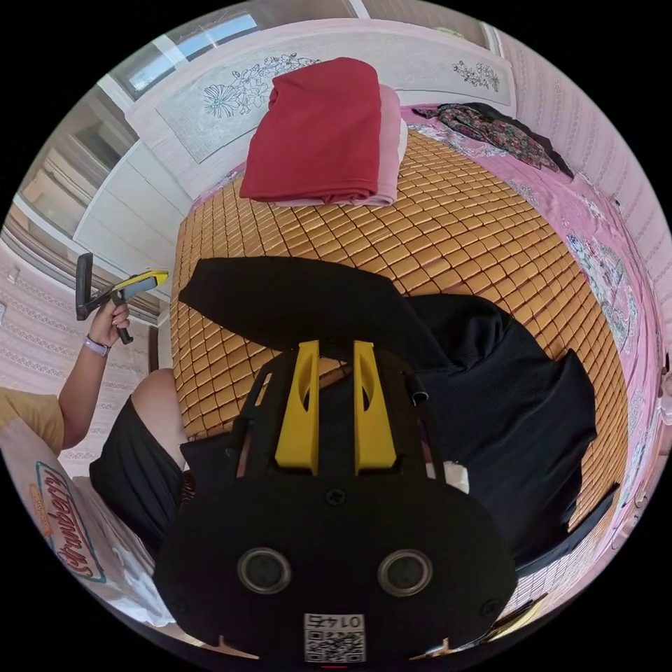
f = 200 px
1. Estimate the camera's range to point 178,267.
368 millimeters
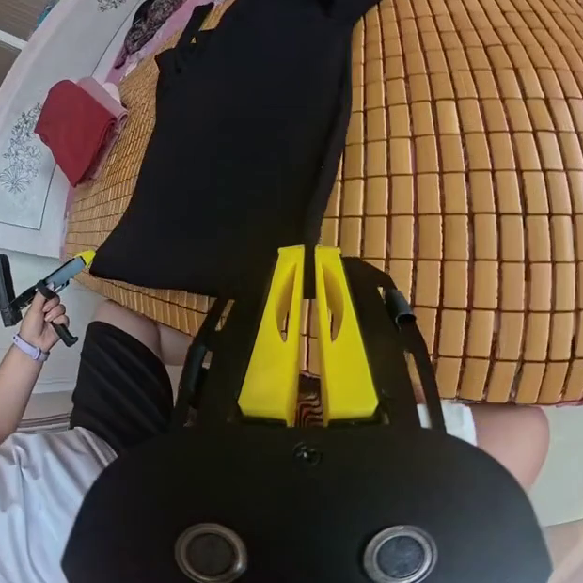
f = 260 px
2. Estimate the camera's range to point 530,288.
145 millimeters
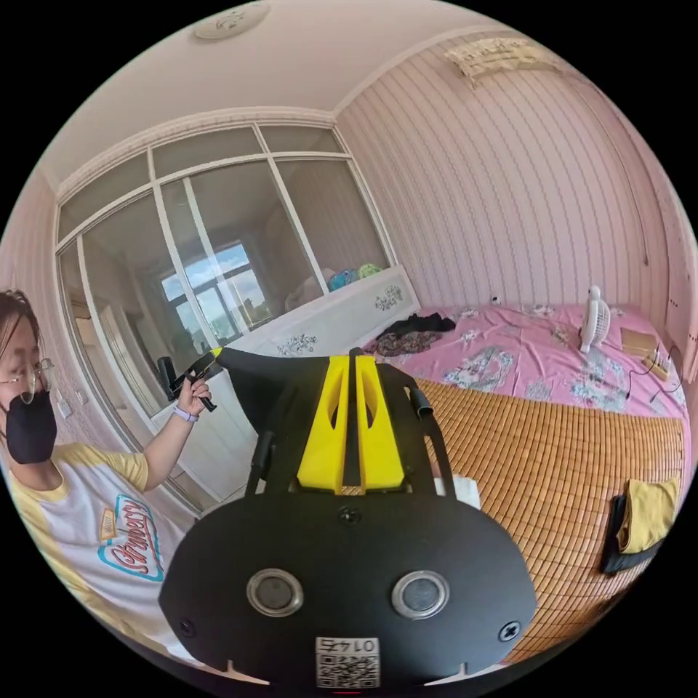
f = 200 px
3. Estimate the camera's range to point 402,460.
62 millimeters
